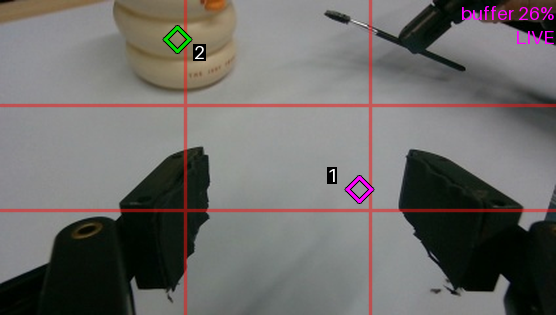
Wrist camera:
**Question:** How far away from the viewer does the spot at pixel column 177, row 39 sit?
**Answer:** Approximately 0.223 metres

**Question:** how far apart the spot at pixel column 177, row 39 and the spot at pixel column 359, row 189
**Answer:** Approximately 0.184 metres

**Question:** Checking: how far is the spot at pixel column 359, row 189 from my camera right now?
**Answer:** Approximately 0.220 metres

